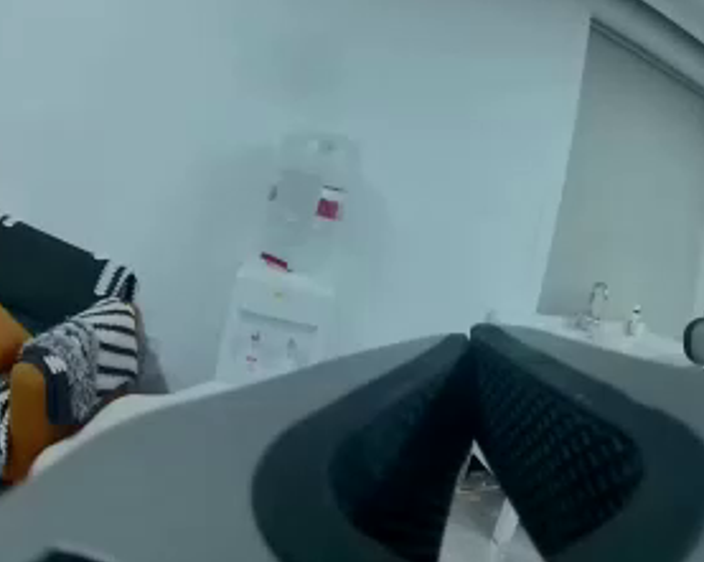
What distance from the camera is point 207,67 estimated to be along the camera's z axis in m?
1.300

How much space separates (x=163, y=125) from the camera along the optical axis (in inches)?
52.73

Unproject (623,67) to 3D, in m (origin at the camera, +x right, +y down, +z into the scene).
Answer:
(1.566, -1.163, 1.590)

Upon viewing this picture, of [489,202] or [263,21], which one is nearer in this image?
[263,21]

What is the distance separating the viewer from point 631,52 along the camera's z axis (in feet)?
5.160

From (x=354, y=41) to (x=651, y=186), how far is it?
191.4 cm

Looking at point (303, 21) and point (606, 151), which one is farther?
point (606, 151)

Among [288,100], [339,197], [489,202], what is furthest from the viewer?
[489,202]

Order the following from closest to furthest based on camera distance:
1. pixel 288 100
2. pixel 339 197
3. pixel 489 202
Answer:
pixel 339 197 < pixel 288 100 < pixel 489 202

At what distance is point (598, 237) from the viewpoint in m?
1.775

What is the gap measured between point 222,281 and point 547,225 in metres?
1.383

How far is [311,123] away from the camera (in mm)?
1387

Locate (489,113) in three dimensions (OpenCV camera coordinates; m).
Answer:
(0.572, -0.699, 1.447)

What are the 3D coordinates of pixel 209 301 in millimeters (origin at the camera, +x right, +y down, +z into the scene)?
(-522, 90, 1505)

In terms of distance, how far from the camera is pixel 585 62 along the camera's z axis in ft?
5.079

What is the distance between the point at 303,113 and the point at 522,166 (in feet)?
3.186

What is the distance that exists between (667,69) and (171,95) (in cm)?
281.3

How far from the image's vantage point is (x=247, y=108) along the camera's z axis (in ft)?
4.435

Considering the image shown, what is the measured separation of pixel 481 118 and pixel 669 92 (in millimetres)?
1559

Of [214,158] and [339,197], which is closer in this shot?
[339,197]

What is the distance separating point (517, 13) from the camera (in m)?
1.343

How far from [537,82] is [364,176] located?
0.933 metres

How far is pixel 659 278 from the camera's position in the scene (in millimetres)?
1924
